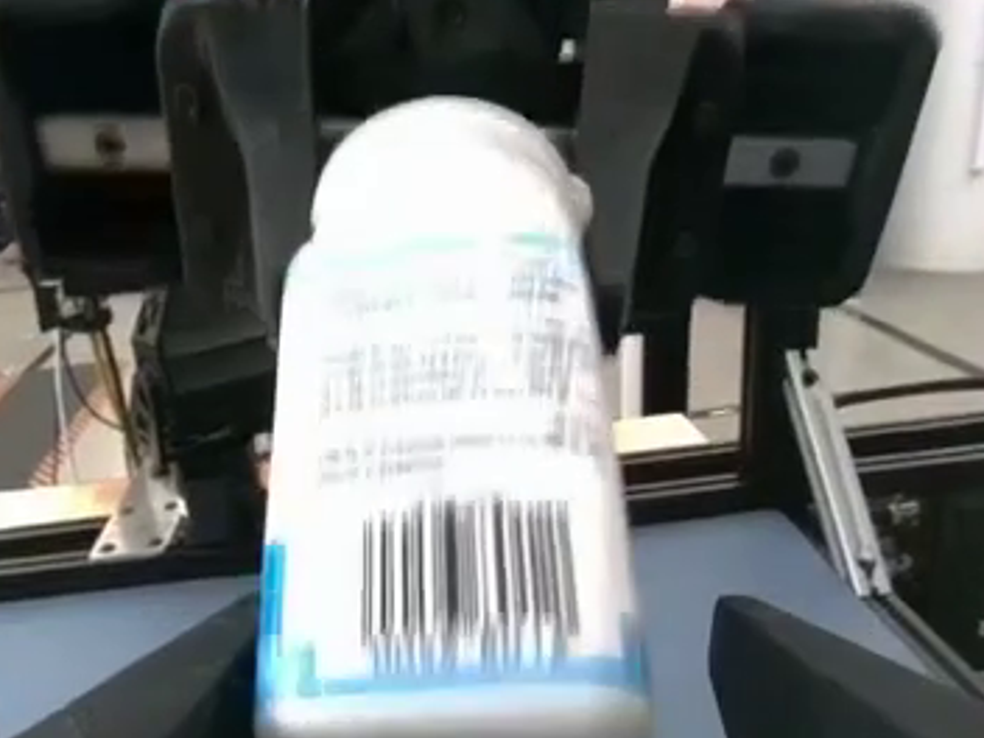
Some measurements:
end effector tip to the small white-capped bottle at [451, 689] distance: 0.03 m
